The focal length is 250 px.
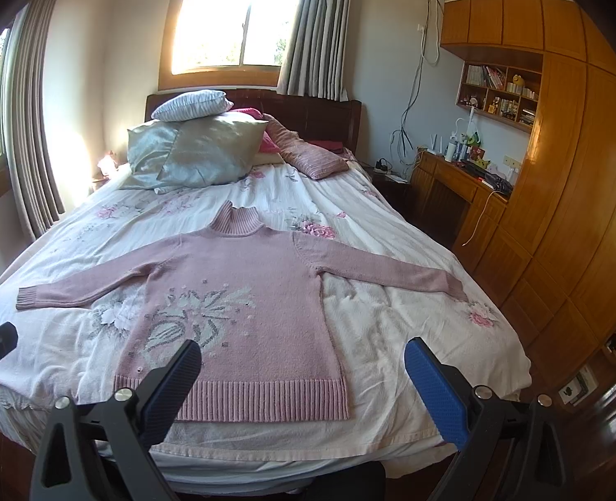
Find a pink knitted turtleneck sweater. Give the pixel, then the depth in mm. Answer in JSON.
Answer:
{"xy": [253, 304], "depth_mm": 535}

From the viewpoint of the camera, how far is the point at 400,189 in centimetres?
207.3

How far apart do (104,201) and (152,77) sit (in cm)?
141.2

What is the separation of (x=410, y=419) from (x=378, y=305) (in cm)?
28.1

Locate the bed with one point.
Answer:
(426,337)

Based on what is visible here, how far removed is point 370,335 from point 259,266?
1.052ft

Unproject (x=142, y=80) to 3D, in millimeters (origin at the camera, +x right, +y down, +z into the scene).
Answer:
(-1354, -1451, 1404)

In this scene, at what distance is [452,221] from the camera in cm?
232.4

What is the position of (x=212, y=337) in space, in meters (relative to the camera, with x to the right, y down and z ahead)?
(-0.187, 0.167, 0.449)

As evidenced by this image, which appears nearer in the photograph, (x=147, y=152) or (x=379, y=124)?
(x=147, y=152)

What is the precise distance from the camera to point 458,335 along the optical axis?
522 mm

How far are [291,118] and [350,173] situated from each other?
762mm

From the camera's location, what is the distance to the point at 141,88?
1.445m

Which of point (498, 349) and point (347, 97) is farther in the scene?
point (347, 97)

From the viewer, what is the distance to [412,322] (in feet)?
1.811

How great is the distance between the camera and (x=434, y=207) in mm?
2237

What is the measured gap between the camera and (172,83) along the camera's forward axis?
1508mm

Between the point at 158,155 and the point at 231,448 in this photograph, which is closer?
the point at 231,448

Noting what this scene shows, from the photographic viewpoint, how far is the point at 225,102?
3.591 feet
